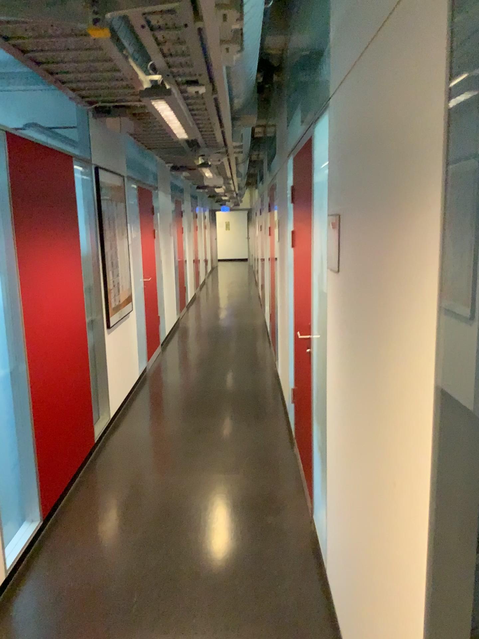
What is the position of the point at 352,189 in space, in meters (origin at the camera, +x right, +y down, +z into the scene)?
(0.36, -0.39, 1.66)

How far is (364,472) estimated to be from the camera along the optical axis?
1599 millimetres

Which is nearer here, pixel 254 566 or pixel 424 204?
pixel 424 204

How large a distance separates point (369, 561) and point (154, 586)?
1348 mm

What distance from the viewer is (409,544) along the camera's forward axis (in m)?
1.14

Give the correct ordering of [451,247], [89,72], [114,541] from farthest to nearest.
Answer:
[114,541] > [89,72] > [451,247]

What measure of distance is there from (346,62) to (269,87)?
258cm

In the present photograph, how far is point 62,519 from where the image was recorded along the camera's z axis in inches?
121

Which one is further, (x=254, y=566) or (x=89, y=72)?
(x=254, y=566)

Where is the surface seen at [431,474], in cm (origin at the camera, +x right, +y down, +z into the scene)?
(37, 31, 101)

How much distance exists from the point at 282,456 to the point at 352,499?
82.2 inches

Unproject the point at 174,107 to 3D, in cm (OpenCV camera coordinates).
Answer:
(-35, -111, 286)

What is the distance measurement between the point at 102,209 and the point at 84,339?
121cm

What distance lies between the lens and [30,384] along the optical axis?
2.85m

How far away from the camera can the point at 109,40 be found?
1910 millimetres

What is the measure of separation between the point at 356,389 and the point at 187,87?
5.23 feet

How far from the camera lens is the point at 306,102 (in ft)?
11.2

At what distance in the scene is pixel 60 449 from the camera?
3.14 meters

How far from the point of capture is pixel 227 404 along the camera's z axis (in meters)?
4.86

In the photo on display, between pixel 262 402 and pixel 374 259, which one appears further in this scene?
pixel 262 402

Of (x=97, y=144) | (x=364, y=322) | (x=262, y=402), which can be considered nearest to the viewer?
(x=364, y=322)

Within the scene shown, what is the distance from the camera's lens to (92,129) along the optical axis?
416 cm

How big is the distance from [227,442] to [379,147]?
312 cm
